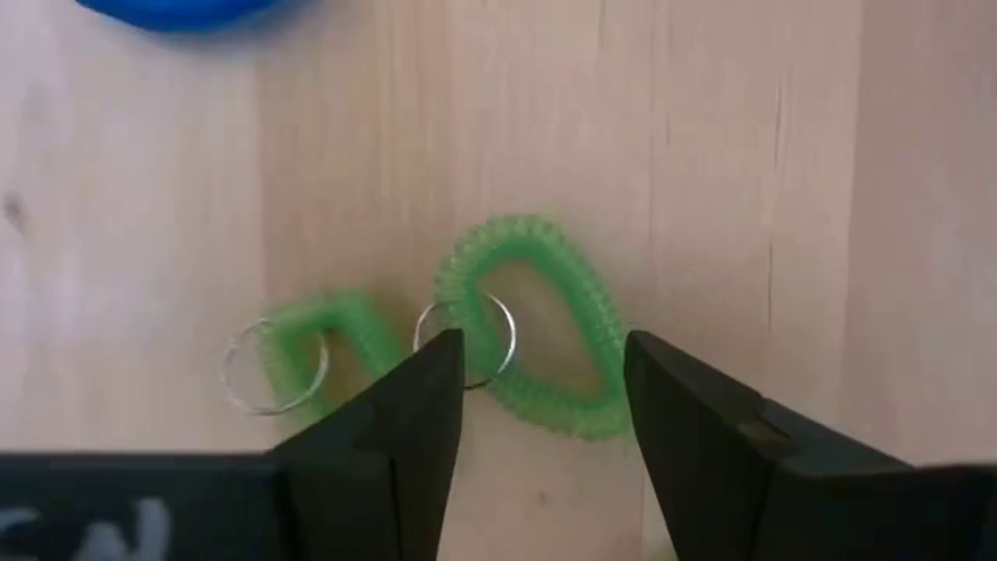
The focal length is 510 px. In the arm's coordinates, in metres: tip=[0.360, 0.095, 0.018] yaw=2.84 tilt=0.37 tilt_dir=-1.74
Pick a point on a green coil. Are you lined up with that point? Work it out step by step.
Green coil: at (517, 239)
Where the gripper would land: (544, 356)
Error right in the image ≈ -0.007 m
Error up in the image ≈ 0.028 m
Image right, in the arm's axes = (cos(yaw), sin(yaw)) = (cos(2.84), sin(2.84)) = (-0.955, 0.297)
Image up, in the arm's axes = (-sin(yaw), cos(yaw)) = (-0.297, -0.955)
Move = error right × image right + error up × image up = -0.007 × (-0.955, 0.297) + 0.028 × (-0.297, -0.955) = (-0.002, -0.029) m
Goal = tip + move = (0.360, 0.095) + (-0.002, -0.029) = (0.358, 0.066) m
Distance to move = √((-0.002)² + (-0.029)²) = 0.029 m
Lined up (within 0.02 m)? 0.029 ≥ 0.02, so no
